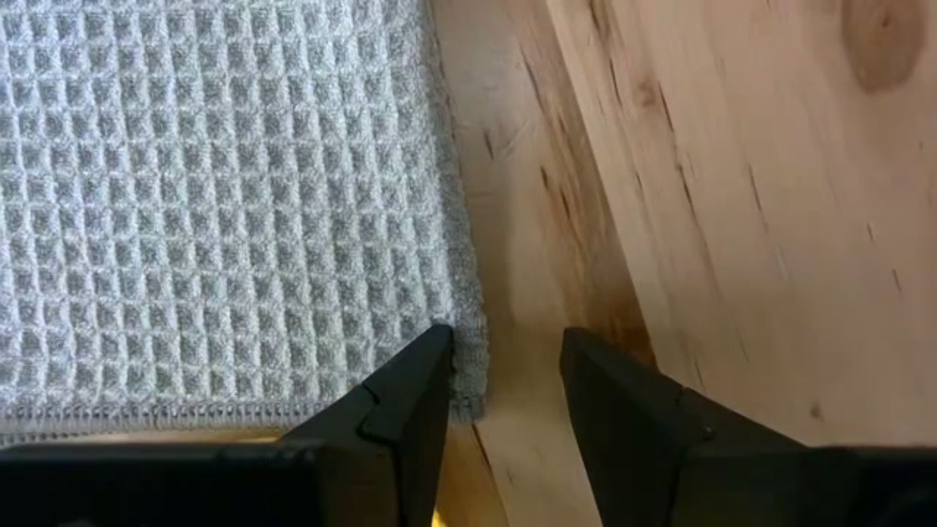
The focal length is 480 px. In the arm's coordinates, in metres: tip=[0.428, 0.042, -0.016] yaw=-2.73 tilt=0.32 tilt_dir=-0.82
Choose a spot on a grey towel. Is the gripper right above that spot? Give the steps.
Grey towel: at (236, 248)
Spot straight below the gripper: (516, 350)
Gap right in the image ≈ -0.058 m
Gap up in the image ≈ 0.024 m
Image right, in the arm's axes = (cos(yaw), sin(yaw)) = (cos(-2.73), sin(-2.73)) = (-0.916, -0.400)
Image up, in the arm's axes = (-sin(yaw), cos(yaw)) = (0.400, -0.916)
Move = gap right · image right + gap up · image up = -0.058 · (-0.916, -0.400) + 0.024 · (0.400, -0.916) = (0.063, 0.001) m
New position = tip + move = (0.428, 0.042) + (0.063, 0.001) = (0.491, 0.043) m
Length of the move = √(0.063² + 0.001²) = 0.063 m
Lined up (within 0.02 m)? 0.063 ≥ 0.02, so no
